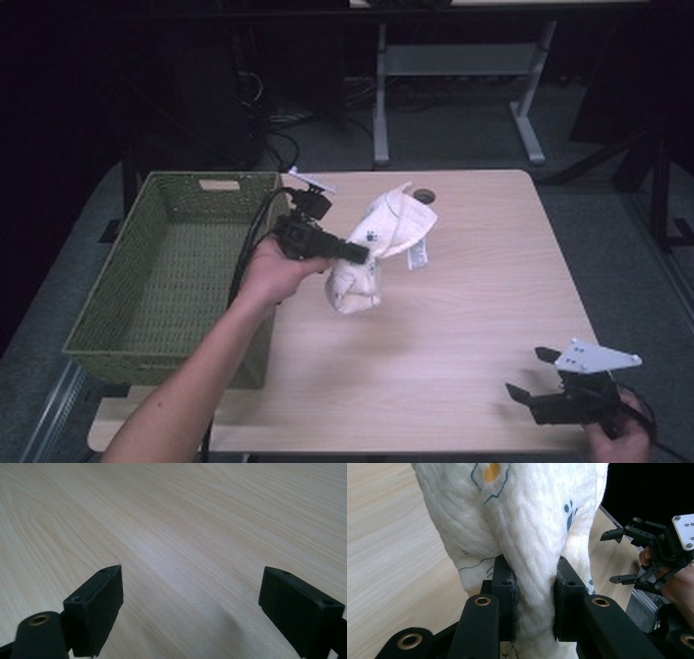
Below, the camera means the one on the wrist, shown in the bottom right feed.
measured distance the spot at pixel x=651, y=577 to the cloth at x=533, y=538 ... 36 cm.
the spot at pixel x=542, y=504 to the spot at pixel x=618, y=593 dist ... 38 cm.
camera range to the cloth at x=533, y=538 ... 8 cm.
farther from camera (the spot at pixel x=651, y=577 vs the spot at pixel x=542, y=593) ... The spot at pixel x=651, y=577.
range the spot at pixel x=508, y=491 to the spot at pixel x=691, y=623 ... 50 cm.
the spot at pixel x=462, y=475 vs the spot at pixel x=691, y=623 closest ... The spot at pixel x=462, y=475.
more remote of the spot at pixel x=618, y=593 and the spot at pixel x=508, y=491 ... The spot at pixel x=618, y=593.
